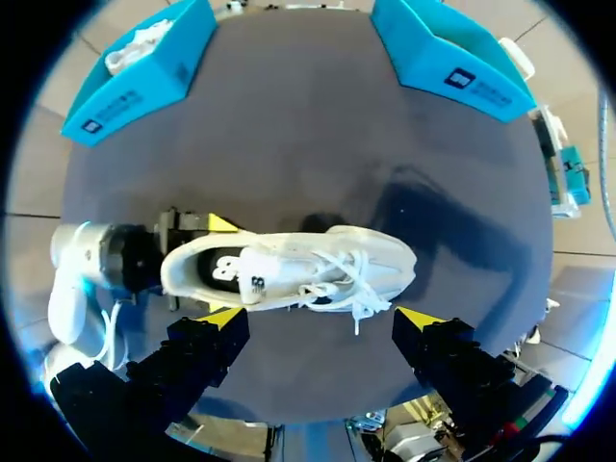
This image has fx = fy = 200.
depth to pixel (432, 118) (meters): 0.290
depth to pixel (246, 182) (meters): 0.264
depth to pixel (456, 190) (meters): 0.296
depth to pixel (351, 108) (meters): 0.276
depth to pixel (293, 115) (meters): 0.268
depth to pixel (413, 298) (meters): 0.290
